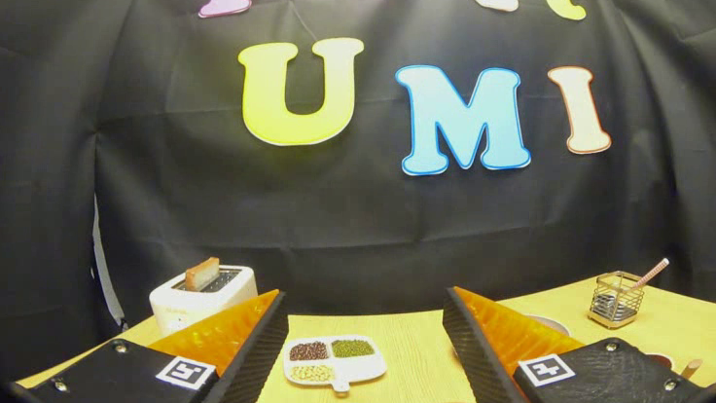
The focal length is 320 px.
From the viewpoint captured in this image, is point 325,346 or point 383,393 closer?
point 383,393

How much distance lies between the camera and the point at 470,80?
68.4cm

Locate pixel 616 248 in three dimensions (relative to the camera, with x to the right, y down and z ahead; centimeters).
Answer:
(76.1, 18.9, 71.3)

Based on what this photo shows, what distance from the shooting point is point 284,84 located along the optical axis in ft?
2.218

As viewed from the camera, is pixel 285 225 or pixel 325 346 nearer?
pixel 325 346

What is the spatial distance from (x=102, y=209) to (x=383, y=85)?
32.69 inches

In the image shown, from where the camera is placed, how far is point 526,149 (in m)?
0.694

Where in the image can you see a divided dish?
(334,361)

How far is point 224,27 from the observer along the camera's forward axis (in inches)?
26.38

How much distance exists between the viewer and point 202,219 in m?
0.682

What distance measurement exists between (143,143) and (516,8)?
113.5 centimetres

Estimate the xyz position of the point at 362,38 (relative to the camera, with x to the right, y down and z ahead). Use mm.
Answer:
(8, -450, 679)

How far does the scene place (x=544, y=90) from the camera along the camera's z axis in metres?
0.698

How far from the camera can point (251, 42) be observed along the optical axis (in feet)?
2.212

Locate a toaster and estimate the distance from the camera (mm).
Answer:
(202, 295), 384 mm

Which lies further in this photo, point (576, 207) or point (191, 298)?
point (576, 207)

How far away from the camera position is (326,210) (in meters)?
0.685

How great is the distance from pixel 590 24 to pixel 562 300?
1.008 metres

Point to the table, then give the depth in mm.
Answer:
(407, 371), 419 mm

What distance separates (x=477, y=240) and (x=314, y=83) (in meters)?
0.558
